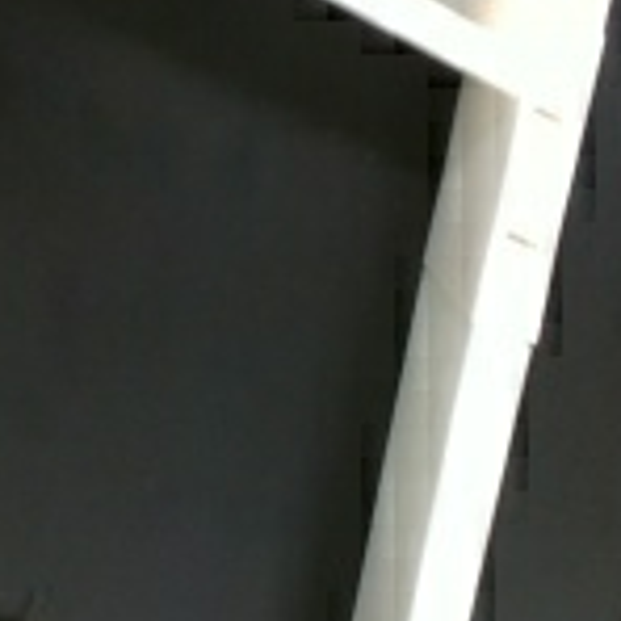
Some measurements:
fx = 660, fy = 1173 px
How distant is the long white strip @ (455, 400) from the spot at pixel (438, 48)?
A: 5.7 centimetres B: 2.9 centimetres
A

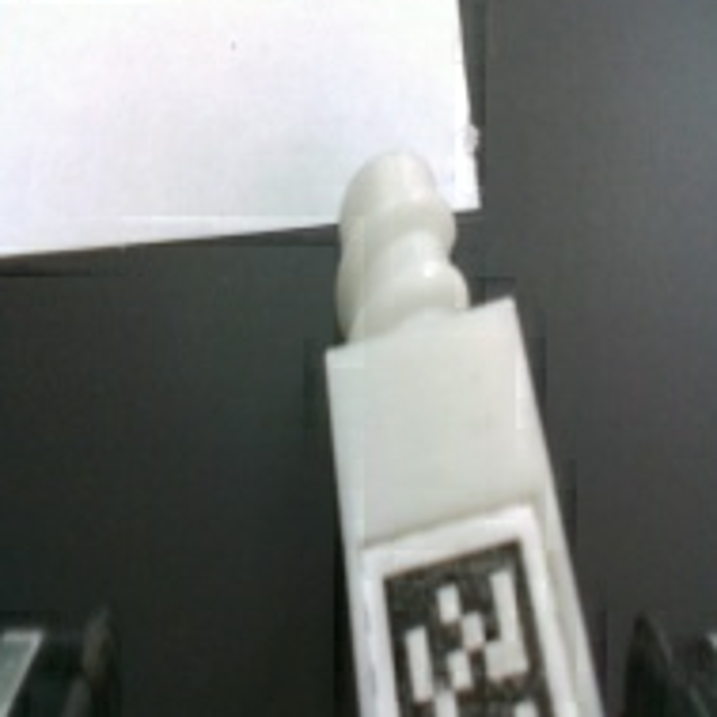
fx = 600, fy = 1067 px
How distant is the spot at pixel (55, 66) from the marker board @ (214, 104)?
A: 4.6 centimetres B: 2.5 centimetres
A

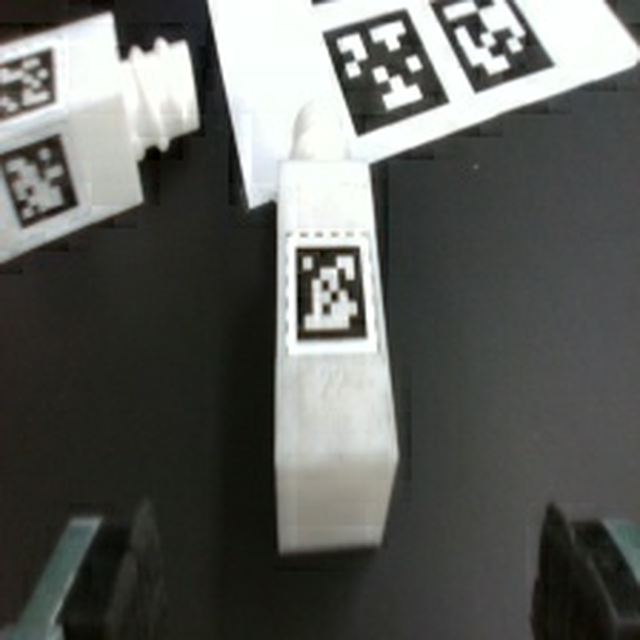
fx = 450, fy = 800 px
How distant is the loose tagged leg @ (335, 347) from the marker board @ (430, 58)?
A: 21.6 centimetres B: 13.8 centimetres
B

